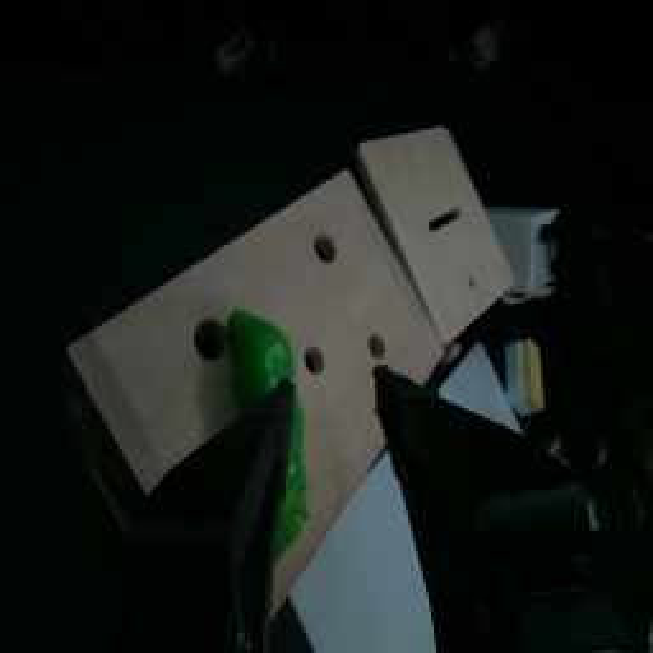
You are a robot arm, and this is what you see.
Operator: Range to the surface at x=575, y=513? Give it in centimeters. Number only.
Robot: 7.2
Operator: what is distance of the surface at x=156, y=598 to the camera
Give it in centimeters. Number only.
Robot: 6.9
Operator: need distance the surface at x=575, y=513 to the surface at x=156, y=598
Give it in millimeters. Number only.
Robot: 75
